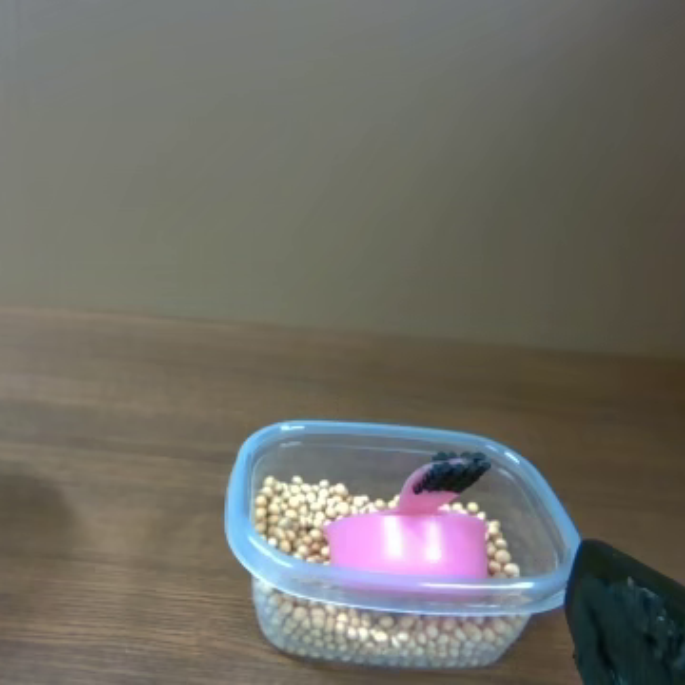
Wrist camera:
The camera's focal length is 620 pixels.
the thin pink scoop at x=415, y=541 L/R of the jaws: right
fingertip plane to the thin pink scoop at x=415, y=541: 13 centimeters
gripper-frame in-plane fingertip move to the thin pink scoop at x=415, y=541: 6 centimeters to the right, 11 centimeters down
